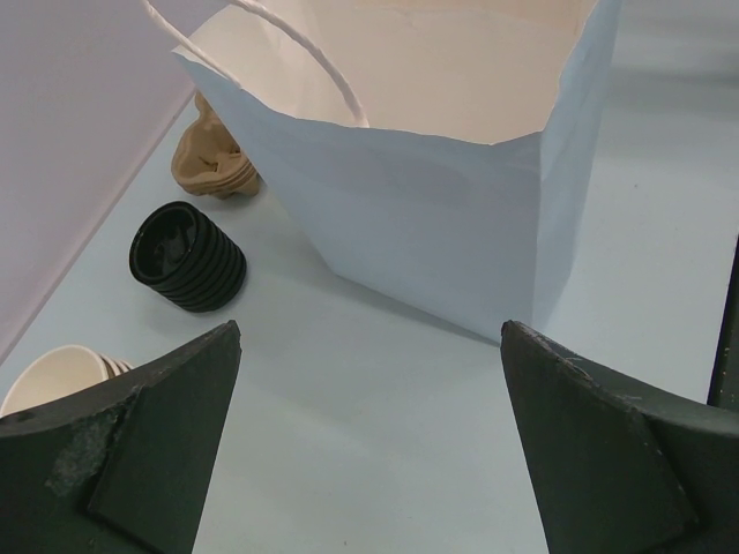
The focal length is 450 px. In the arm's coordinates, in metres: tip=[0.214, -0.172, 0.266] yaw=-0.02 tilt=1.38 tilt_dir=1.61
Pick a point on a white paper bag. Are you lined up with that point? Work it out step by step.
White paper bag: pixel (427, 219)
Where the gripper would land if it went straight down: (461, 444)
Gap right in the image ≈ 0.013 m (as if seen from straight overhead; perspective puts the point's pixel left of the landing spot)
Gap up in the image ≈ 0.087 m
Image right, in the arm's axes = (cos(yaw), sin(yaw)) = (cos(-0.02), sin(-0.02)) = (1.000, -0.020)
Image up, in the arm's axes = (-sin(yaw), cos(yaw)) = (0.020, 1.000)
Move = gap right · image right + gap up · image up = 0.013 · (1.000, -0.020) + 0.087 · (0.020, 1.000) = (0.015, 0.087) m
Goal = tip + move = (0.214, -0.172) + (0.015, 0.087) = (0.229, -0.085) m
Length of the move = √(0.015² + 0.087²) = 0.088 m
Lined up (within 0.02 m)? 0.088 ≥ 0.02, so no
